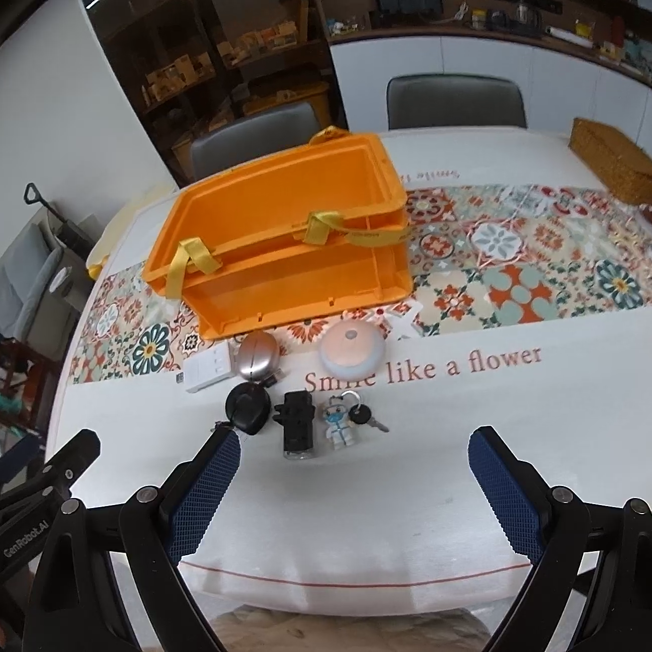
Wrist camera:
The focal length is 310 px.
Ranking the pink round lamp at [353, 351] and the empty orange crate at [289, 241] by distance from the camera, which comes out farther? the pink round lamp
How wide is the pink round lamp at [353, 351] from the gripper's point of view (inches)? Looks like 2.8 in.
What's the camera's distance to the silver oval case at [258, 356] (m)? Around 0.345 m.
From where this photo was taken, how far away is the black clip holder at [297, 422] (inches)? 12.1 in.
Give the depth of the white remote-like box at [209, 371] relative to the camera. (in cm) The depth is 36.3 cm.
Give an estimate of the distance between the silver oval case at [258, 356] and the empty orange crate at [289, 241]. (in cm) 13.9 cm or so.
